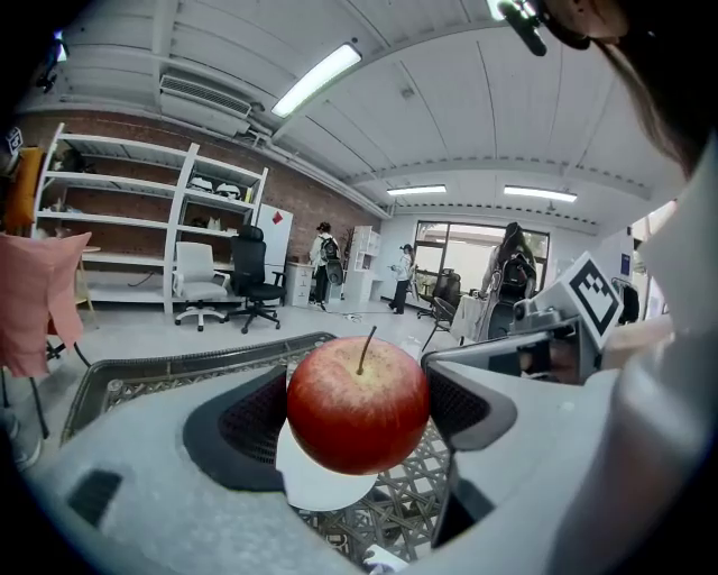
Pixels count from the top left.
camera to pixel (x=311, y=293) distance pls
Measure in meters. Answer in a sentence.
From the viewpoint of this photo, pixel (x=311, y=293) is 3.40 meters away.
Which is closest to the camera between pixel (x=471, y=268) and pixel (x=478, y=337)? Answer in a sentence.
Comparing how far pixel (x=471, y=268) and pixel (x=478, y=337) are from the camera, the nearer is pixel (x=478, y=337).
Tell me which of pixel (x=281, y=338) and pixel (x=469, y=281) is more distant from the lens. Answer in a sentence.
Depth comparison of pixel (x=281, y=338) and pixel (x=469, y=281): the farther is pixel (x=469, y=281).
is the camera less than 5 meters away from pixel (x=362, y=323)
yes
Pixel (x=451, y=246) — depth (meters)? Answer in a sentence.
The distance from the camera to pixel (x=451, y=246) is 4.40 meters.
Checking: how far is pixel (x=311, y=293) from pixel (x=451, y=246) (meters)? Answer in a sentence.
The estimated distance from pixel (x=451, y=246) to pixel (x=311, y=293) is 3.93 meters.
